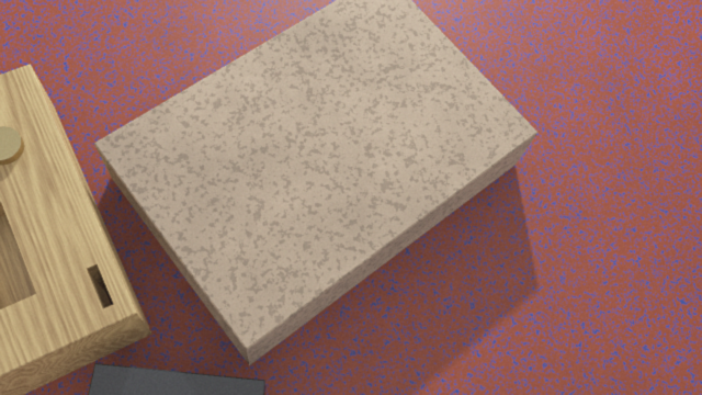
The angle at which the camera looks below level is 66°.
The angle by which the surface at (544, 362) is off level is 0°.
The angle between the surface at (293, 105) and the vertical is 90°.
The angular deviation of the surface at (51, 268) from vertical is 90°.
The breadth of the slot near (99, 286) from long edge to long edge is 0.6 cm.
